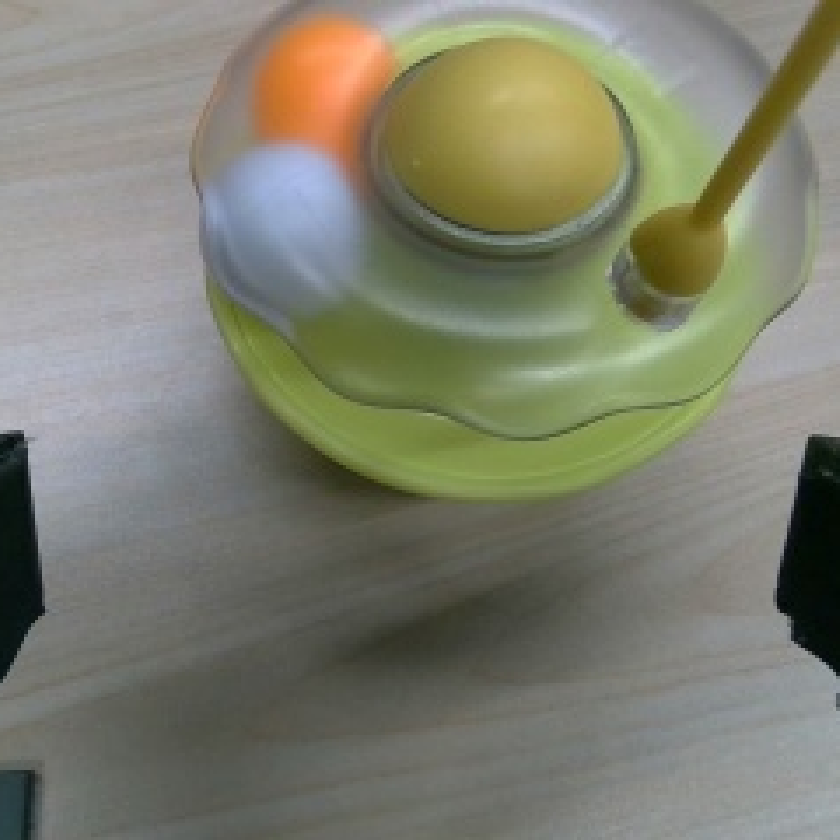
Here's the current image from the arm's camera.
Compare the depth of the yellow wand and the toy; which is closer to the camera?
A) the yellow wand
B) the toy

A) the yellow wand

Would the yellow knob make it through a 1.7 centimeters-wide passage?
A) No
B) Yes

A) No

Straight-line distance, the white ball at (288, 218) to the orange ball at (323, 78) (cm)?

2.3 centimeters

